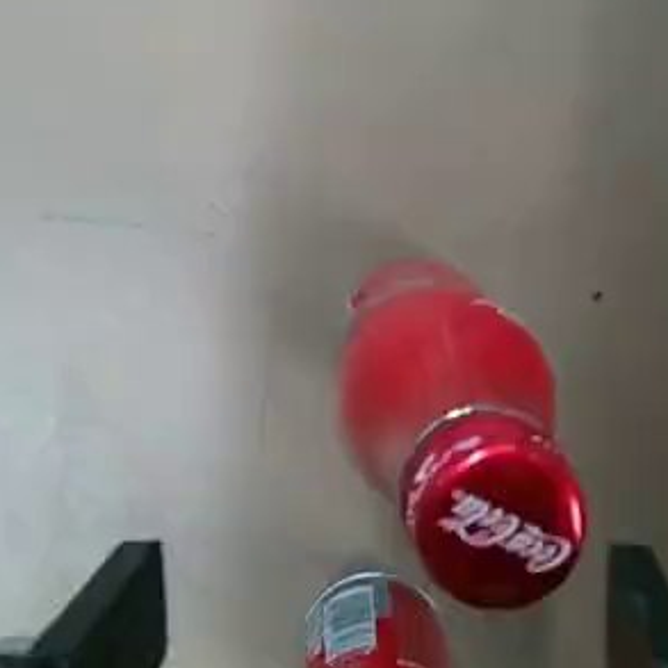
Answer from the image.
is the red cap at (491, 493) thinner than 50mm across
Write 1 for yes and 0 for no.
1
